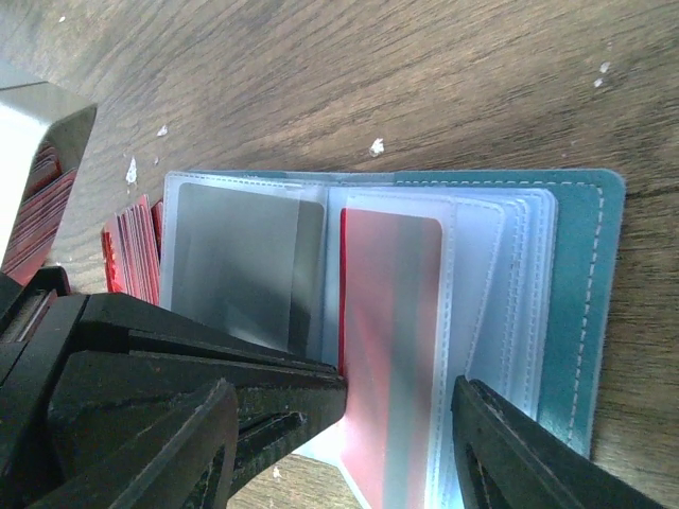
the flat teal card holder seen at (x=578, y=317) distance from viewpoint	0.094 meters
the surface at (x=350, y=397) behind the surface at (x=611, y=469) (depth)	0.038 meters
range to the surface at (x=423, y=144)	0.123 meters
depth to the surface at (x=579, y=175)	0.095 meters
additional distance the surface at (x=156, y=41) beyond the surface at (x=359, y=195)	0.097 meters
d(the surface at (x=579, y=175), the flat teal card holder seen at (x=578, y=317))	0.033 meters
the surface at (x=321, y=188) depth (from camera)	0.135 meters
